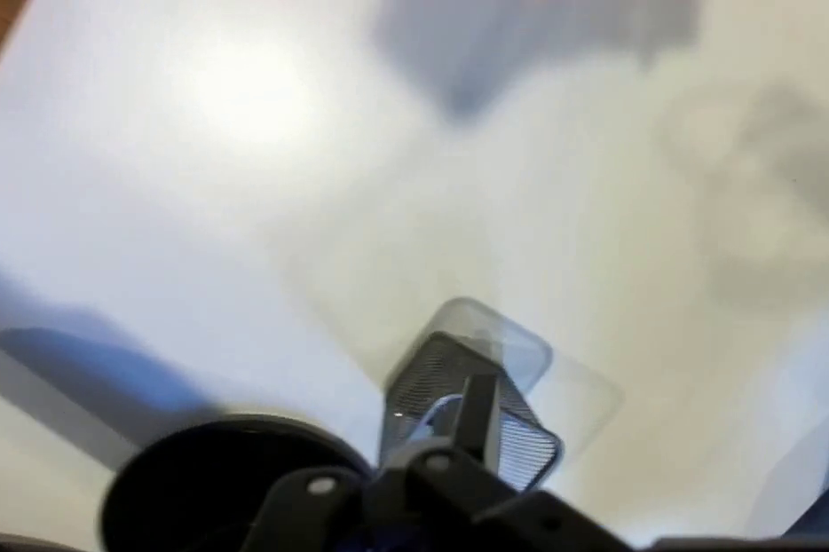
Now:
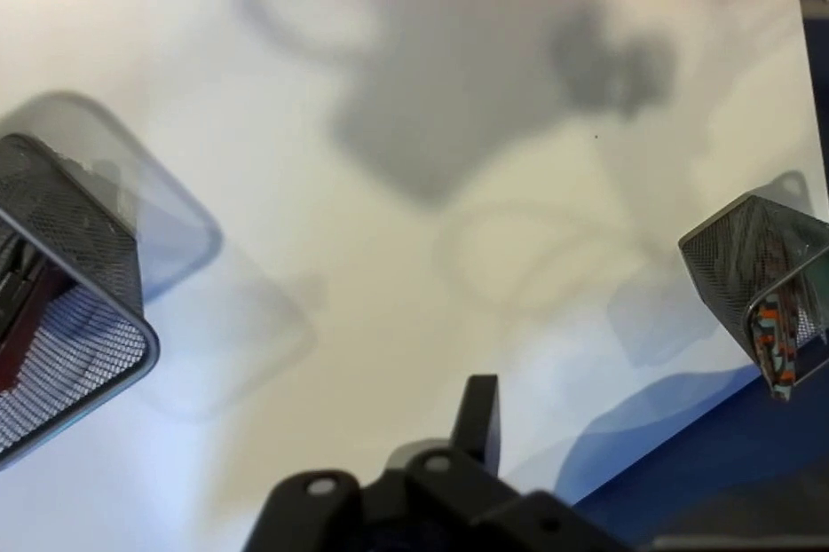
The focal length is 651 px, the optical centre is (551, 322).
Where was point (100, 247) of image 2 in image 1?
[499, 386]
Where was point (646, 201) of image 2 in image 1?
out of view
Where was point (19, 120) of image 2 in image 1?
[434, 323]
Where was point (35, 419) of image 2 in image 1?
hidden
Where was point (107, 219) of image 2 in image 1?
[488, 363]
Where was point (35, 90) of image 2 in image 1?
[437, 303]
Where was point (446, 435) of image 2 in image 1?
[733, 435]
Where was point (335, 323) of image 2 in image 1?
[634, 380]
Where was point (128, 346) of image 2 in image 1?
[543, 447]
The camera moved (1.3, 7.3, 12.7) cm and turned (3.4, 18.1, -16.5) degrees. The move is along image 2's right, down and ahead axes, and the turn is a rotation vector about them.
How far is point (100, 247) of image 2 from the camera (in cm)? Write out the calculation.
Match in image 1: (499, 386)
Lens distortion: small
Corrected for the turn = (499, 386) rotated by (-3.4, -18.1, 16.5) degrees = (257, 382)
Disparity in x = 257 - 100 = 157 px
Pixels from centre = 257 - 551 = -294 px
Depth = (focal length × move right - pixels from centre × move ahead) / disparity = (651 × 1.3 - (-294) × 12.7) / 157 = (846.3 - (-3733.8)) / 157 = 4580.1 / 157 = 29.2 cm
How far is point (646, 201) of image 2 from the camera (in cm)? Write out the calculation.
Match in image 1: out of view, so can't triangulate
Estimated depth ≈ 45.1 cm
